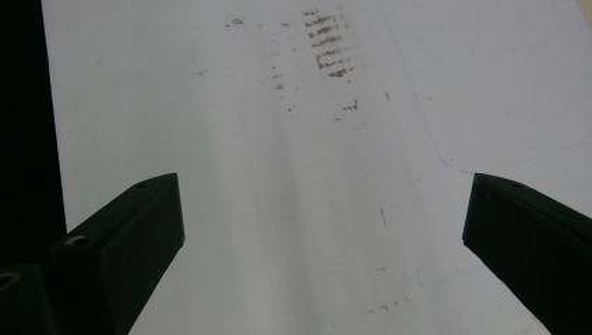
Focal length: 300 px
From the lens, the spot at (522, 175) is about 0.261 m away.
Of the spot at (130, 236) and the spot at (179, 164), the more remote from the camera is the spot at (179, 164).
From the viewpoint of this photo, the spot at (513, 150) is 0.266 m away.
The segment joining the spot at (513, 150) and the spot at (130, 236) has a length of 0.305 m.
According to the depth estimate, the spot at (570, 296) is 0.063 m from the camera.
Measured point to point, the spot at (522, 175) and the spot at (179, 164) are 0.292 m apart.
